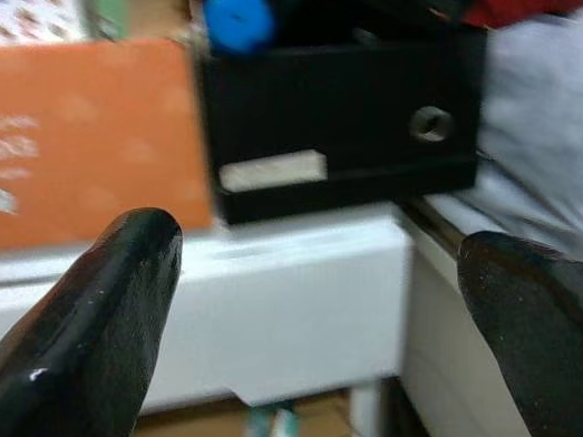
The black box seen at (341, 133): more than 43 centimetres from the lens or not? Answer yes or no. No.
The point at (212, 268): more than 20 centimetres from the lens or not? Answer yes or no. Yes.
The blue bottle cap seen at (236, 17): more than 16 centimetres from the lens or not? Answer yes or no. Yes.
